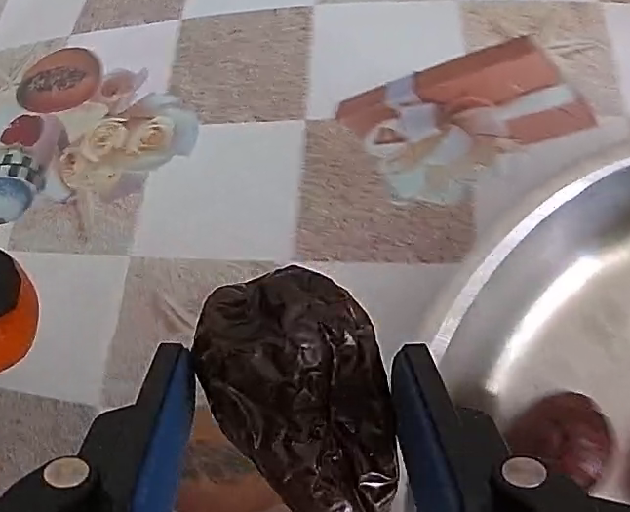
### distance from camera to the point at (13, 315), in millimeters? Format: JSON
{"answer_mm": 145}

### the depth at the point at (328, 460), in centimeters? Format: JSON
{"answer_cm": 11.1}

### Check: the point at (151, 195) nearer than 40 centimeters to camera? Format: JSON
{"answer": true}

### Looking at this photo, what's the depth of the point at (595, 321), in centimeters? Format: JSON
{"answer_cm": 19.1}

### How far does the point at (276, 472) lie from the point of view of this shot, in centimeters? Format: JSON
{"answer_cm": 11.0}

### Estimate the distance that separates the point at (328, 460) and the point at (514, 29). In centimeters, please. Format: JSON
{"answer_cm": 20.4}

